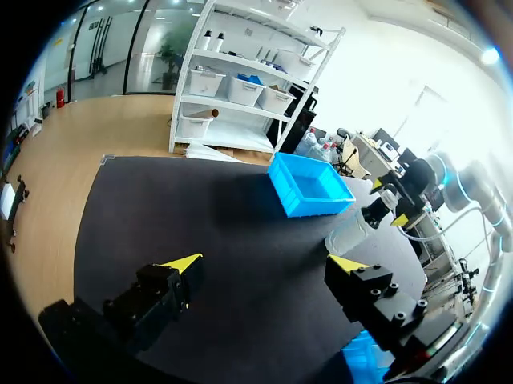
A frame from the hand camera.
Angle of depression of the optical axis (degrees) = 42
